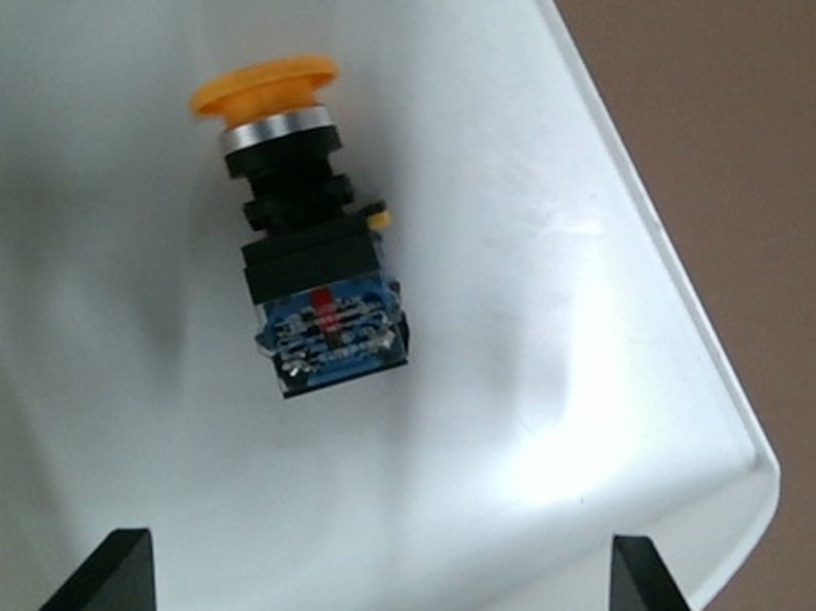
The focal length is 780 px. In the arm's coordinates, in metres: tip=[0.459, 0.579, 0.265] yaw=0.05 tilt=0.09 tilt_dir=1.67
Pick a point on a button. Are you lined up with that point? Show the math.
Button: pixel (300, 238)
Going straight down, the gripper lands at: (402, 471)
Offset right in the picture ≈ -0.023 m
Offset up in the picture ≈ 0.066 m
Picture right, in the arm's axes = (cos(yaw), sin(yaw)) = (cos(0.05), sin(0.05)) = (0.999, 0.050)
Picture up, in the arm's axes = (-sin(yaw), cos(yaw)) = (-0.050, 0.999)
Move = offset right · picture right + offset up · picture up = -0.023 · (0.999, 0.050) + 0.066 · (-0.050, 0.999) = (-0.026, 0.065) m
Target = tip + move = (0.459, 0.579) + (-0.026, 0.065) = (0.433, 0.644) m
Length of the move = √((-0.026)² + 0.065²) = 0.070 m
Lined up (within 0.02 m)? 0.070 ≥ 0.02, so no
